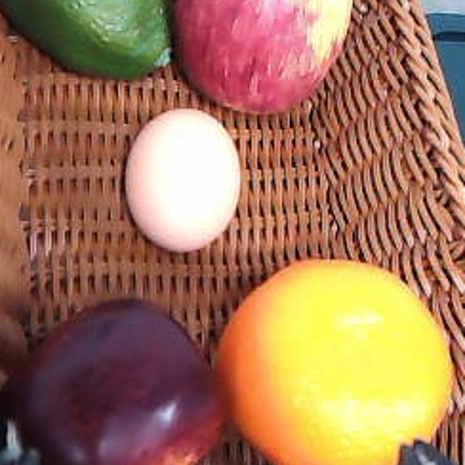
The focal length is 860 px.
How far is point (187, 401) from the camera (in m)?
0.25
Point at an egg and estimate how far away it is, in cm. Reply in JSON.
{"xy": [181, 172], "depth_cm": 31.0}
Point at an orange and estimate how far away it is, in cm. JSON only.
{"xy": [334, 357], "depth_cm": 26.7}
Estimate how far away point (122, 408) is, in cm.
24.3
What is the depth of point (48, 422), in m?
0.24
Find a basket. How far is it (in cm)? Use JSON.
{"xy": [359, 176], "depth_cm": 36.0}
